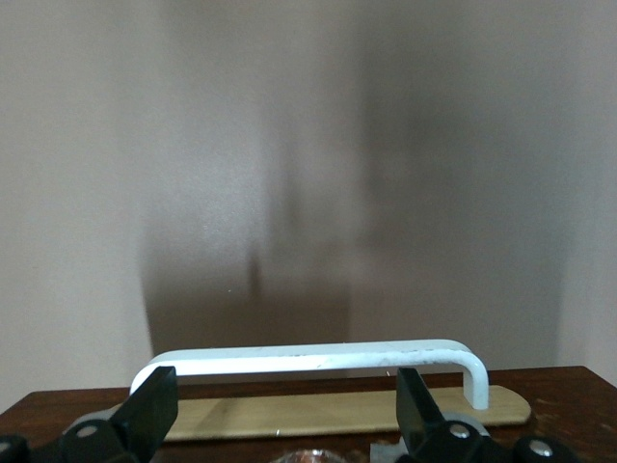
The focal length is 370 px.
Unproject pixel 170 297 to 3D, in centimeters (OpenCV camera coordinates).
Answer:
(-12.1, 5.3, 32.0)

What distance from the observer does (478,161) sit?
0.30 metres

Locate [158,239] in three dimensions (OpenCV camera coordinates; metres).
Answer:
(-0.127, 0.003, 0.311)

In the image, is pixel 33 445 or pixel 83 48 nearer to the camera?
pixel 33 445

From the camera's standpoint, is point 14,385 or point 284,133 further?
point 14,385

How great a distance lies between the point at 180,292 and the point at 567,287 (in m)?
0.34

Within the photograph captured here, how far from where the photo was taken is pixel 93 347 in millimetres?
328

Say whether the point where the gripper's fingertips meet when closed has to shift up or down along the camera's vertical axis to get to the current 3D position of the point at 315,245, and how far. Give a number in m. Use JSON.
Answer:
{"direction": "up", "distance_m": 0.054}

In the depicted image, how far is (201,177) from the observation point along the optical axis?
30.2 cm

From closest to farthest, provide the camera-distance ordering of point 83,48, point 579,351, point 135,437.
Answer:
1. point 135,437
2. point 83,48
3. point 579,351

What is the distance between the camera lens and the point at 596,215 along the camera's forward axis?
31.1 cm

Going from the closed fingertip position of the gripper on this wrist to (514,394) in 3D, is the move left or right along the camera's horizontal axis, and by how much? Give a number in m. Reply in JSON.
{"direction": "right", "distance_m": 0.123}

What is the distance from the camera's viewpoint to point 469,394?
0.20 meters

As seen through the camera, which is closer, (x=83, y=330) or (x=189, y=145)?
(x=189, y=145)

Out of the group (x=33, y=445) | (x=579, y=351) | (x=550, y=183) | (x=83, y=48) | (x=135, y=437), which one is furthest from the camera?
(x=579, y=351)

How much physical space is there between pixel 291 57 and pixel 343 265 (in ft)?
0.56

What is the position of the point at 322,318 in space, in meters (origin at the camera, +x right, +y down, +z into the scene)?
(0.010, 0.072, 0.325)

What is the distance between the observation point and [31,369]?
331 millimetres

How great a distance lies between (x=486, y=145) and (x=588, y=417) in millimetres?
198

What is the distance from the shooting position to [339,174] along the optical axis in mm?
302

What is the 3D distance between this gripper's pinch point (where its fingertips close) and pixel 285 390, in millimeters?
78

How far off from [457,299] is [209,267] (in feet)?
0.70

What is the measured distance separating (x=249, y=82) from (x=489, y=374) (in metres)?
0.27

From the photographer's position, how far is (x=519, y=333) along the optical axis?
1.081ft

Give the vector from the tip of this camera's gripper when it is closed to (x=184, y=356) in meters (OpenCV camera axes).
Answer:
(-0.054, -0.001, 0.023)

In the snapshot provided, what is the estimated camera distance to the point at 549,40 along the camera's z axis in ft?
0.93

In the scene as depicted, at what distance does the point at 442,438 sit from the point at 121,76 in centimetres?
31.5
